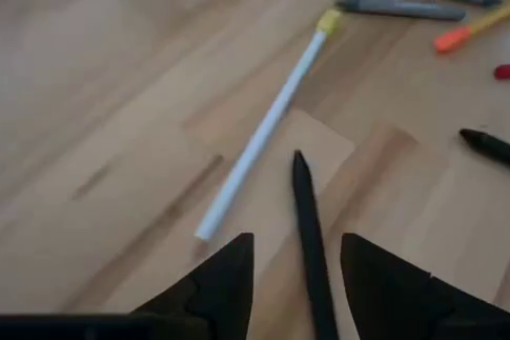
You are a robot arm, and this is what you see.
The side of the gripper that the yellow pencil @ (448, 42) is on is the right.
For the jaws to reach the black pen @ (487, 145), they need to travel 10.7 centimetres to the right, 1.7 centimetres up and 8.5 centimetres forward.
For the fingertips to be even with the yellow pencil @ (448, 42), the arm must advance 13.7 centimetres.
